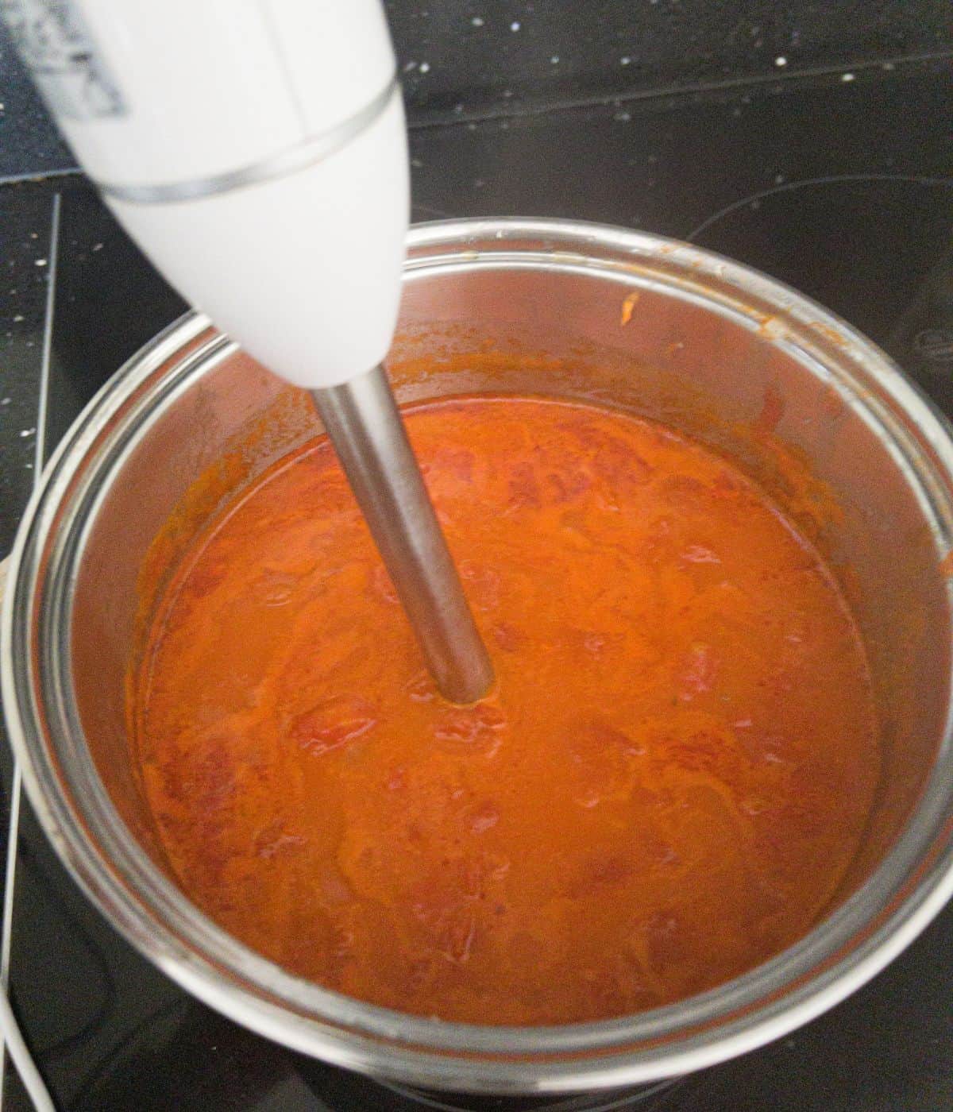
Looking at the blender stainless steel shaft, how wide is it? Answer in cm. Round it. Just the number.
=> 2
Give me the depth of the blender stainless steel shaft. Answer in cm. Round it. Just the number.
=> 44
